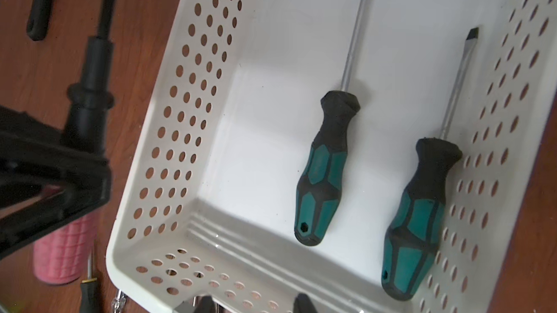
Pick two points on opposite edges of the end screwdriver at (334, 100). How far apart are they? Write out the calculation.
Actual size: about 2.8 cm
Opposite edges: (321, 98), (360, 106)
Size in pixels = sqrt((360 - 321)^2 + (106 - 98)^2) = 40 px
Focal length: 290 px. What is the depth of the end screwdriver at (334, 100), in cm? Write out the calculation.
Depth = focal length * actual size / size in pixels = 290 * 2.8 / 40 = 20.3 cm
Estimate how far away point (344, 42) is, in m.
0.233
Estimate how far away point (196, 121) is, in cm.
24.2
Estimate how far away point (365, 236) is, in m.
0.213
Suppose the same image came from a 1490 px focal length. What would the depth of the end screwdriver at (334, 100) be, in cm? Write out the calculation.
Depth = focal length * actual size / size in pixels = 1490 * 2.8 / 40 = 104.3 cm
